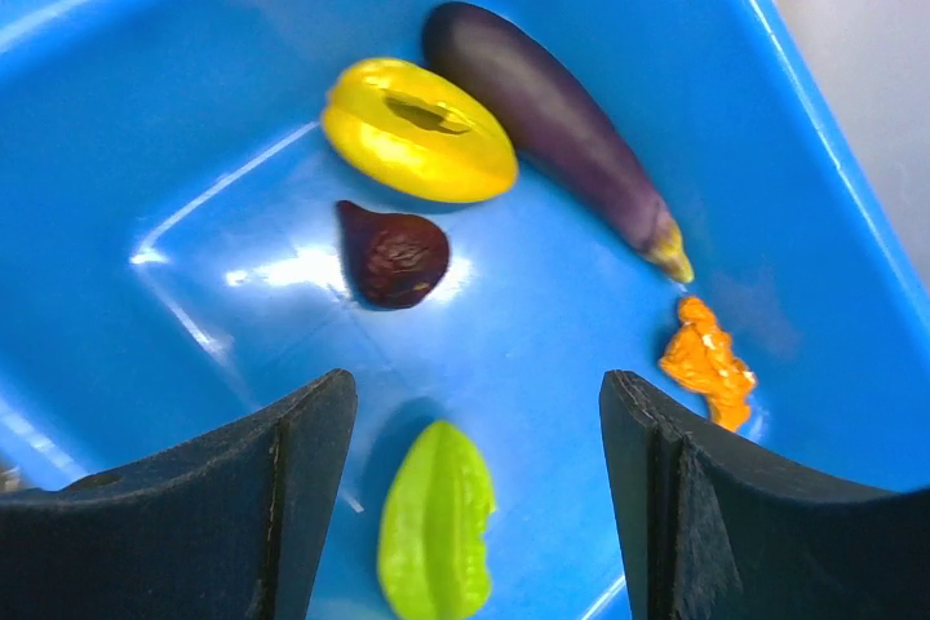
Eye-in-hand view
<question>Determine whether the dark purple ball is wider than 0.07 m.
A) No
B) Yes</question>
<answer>A</answer>
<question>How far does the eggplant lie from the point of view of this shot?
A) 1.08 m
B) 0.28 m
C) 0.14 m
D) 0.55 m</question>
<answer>B</answer>
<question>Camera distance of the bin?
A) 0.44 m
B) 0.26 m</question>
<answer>B</answer>
